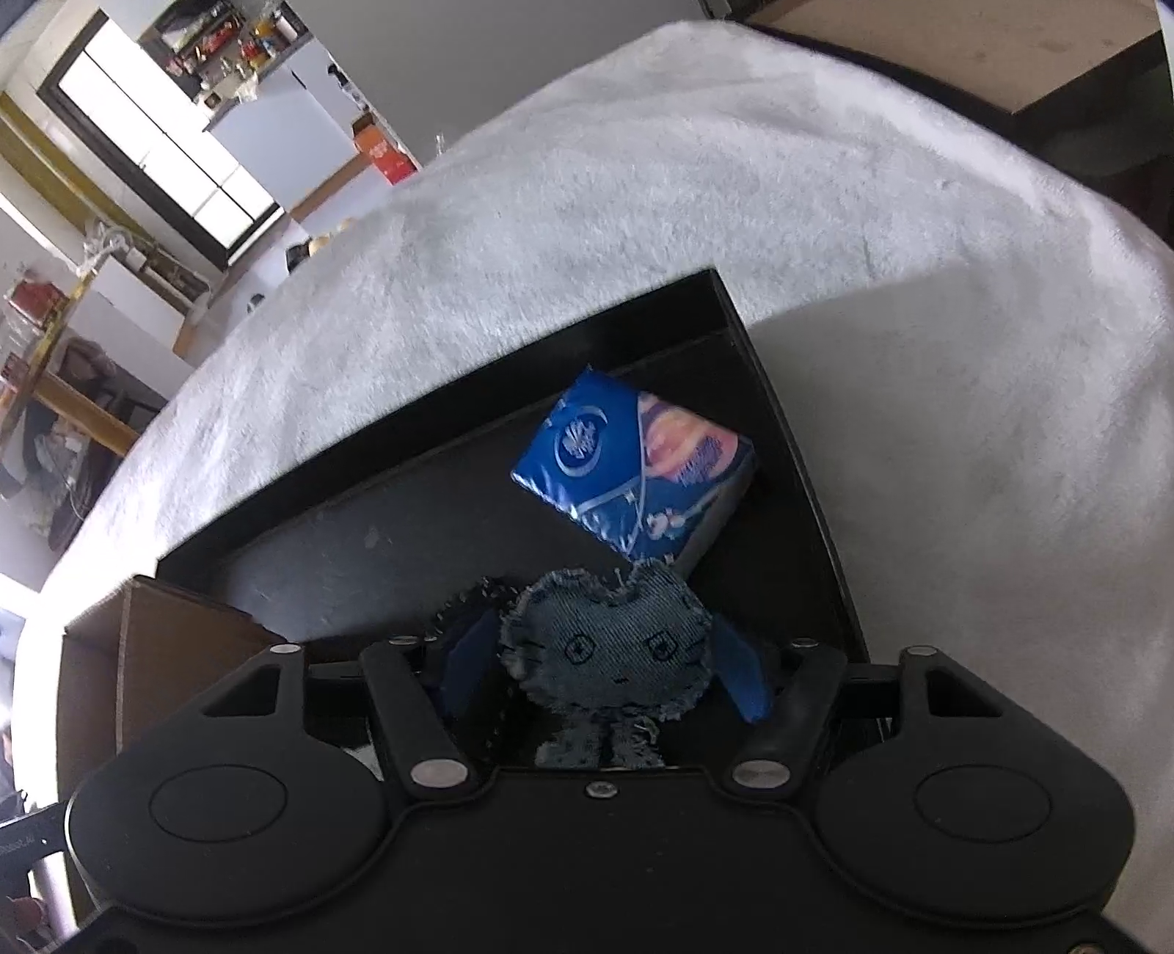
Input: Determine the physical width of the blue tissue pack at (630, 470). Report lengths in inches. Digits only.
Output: 1.8
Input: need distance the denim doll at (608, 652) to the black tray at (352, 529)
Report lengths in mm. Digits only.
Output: 152
